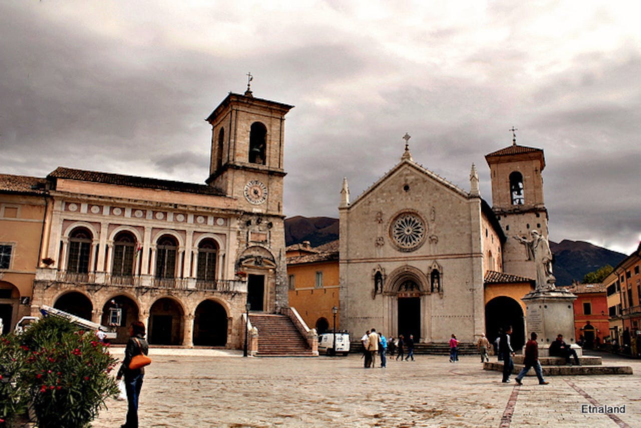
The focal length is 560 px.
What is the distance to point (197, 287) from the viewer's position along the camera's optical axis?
117ft

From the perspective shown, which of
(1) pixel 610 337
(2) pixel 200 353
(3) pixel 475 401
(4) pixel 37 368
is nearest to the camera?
(4) pixel 37 368

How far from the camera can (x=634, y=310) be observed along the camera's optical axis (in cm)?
4256

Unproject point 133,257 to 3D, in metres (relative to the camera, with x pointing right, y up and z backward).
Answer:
(-11.62, -2.69, -34.94)

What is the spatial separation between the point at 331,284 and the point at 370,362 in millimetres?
21086

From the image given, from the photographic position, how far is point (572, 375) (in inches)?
652

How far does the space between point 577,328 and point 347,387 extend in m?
60.4

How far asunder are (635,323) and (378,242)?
69.4 feet

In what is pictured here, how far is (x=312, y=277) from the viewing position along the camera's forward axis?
150 ft

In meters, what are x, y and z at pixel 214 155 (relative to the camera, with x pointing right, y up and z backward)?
(-8.21, 4.56, -43.56)

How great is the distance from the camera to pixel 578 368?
54.7 ft

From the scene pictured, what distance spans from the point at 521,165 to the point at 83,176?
120 ft

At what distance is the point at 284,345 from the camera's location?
111 ft

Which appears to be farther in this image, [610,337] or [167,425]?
[610,337]

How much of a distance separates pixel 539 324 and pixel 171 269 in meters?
24.4

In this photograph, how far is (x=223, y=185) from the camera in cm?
4000

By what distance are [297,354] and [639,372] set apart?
1930cm

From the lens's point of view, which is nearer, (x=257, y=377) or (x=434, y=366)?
(x=257, y=377)

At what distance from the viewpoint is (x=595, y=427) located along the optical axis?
26.5ft

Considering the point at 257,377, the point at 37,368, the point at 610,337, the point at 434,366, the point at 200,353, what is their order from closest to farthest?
1. the point at 37,368
2. the point at 257,377
3. the point at 434,366
4. the point at 200,353
5. the point at 610,337

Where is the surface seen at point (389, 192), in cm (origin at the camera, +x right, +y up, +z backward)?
(505, 159, -4097)

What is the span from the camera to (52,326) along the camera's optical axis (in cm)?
1642

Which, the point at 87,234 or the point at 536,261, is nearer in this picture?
the point at 536,261
